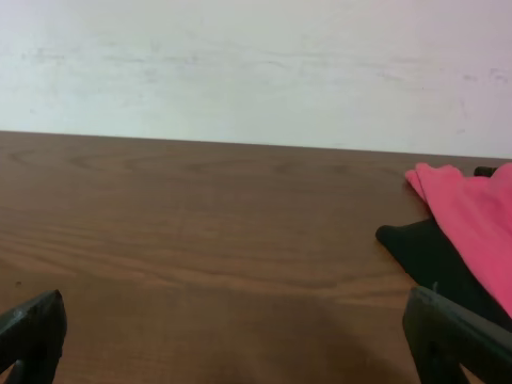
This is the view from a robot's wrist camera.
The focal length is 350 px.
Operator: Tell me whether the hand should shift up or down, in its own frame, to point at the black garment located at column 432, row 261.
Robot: down
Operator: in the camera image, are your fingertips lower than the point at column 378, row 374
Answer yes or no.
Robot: no
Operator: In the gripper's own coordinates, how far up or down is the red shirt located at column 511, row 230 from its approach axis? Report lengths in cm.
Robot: 12.6 centimetres down
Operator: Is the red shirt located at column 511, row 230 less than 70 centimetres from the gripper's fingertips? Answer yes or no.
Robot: yes
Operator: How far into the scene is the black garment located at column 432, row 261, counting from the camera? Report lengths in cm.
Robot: approx. 34.5 centimetres
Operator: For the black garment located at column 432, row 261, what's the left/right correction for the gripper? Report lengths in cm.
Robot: 20.0 centimetres to the right
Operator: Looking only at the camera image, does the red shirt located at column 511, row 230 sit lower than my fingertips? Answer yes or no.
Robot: no
